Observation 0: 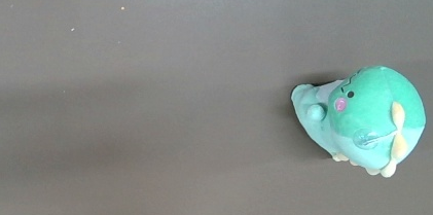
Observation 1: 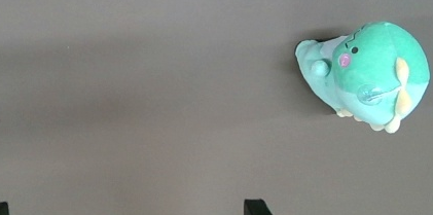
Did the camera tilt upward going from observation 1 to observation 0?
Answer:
Yes
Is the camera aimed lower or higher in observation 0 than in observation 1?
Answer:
Higher
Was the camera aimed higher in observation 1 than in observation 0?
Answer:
No
